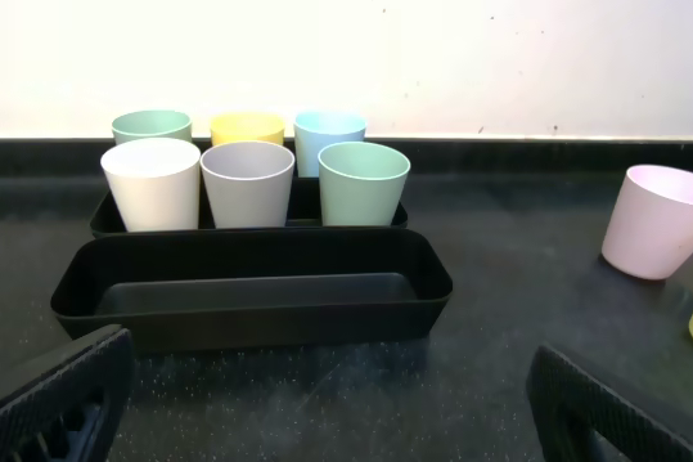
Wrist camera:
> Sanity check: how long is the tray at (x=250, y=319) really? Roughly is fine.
26 cm
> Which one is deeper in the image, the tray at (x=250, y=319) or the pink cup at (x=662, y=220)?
the pink cup
